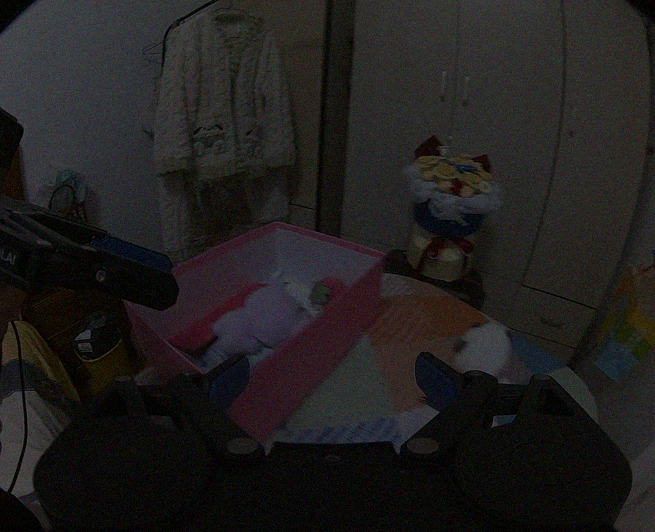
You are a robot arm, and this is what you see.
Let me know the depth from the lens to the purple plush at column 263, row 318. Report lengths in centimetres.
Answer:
33.7 centimeters.
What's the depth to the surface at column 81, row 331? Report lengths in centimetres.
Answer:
86.1 centimeters.
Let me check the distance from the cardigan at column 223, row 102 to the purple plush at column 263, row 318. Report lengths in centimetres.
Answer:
87.9 centimeters.
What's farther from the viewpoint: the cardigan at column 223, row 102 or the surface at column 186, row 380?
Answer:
The cardigan at column 223, row 102.
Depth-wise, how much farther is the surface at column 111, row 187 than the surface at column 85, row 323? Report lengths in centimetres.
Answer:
25.6 centimeters.
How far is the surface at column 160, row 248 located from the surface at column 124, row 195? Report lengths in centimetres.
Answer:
39.3 centimeters.
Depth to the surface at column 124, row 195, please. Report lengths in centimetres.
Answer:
122.3 centimeters.
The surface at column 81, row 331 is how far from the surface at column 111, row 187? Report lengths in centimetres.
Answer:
72.5 centimeters.
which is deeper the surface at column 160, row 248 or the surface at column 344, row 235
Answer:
The surface at column 160, row 248.
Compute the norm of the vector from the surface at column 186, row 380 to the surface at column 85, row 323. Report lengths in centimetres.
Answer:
121.5 centimeters.
